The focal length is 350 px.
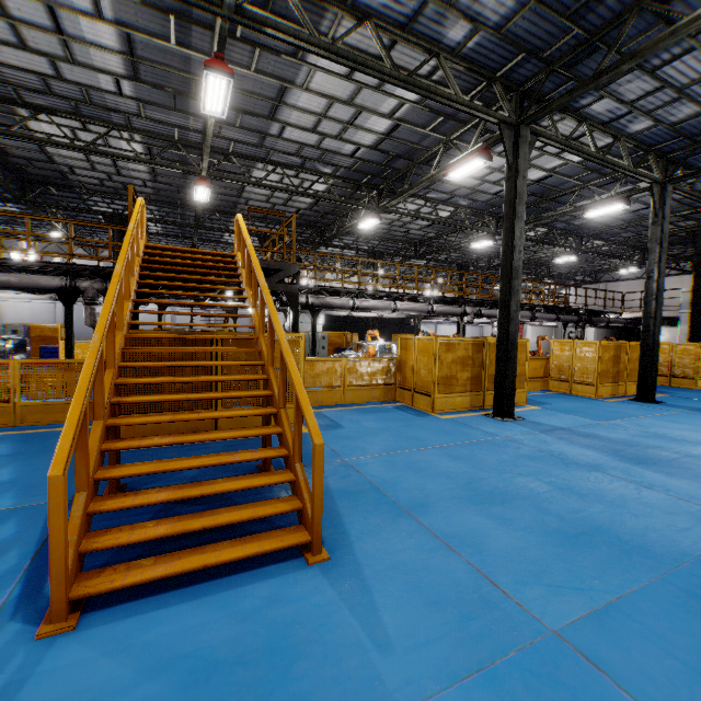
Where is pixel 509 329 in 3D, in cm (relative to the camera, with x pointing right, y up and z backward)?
(441, 59, -970)

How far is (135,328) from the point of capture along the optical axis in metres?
8.24

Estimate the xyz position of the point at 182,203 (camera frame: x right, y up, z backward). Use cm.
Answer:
(-935, 820, -1950)

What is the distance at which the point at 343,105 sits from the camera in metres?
10.7

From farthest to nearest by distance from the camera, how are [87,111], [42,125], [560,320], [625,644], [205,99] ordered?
[560,320], [42,125], [87,111], [205,99], [625,644]

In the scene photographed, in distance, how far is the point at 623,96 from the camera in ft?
32.5

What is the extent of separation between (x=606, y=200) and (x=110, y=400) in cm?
1836

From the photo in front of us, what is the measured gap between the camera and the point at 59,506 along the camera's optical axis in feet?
8.70

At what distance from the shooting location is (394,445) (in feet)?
24.0

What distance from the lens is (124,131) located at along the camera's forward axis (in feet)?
39.9

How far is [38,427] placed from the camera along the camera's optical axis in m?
7.80

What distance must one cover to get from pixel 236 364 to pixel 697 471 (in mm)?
8334

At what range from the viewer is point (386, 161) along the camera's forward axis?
13969 millimetres

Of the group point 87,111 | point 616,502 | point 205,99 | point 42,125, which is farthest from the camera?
point 42,125

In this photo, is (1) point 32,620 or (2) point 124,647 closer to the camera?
(2) point 124,647

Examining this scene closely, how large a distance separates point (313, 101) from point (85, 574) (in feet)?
39.6

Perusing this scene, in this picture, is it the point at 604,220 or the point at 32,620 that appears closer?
the point at 32,620

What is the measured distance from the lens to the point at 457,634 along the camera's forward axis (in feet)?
9.00

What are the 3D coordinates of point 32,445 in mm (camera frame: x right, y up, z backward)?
(-6064, -1806, -6680)

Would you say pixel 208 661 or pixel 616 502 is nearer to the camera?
pixel 208 661

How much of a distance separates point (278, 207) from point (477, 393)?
1513 cm

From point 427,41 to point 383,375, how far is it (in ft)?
29.2

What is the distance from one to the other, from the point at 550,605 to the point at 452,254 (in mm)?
29919
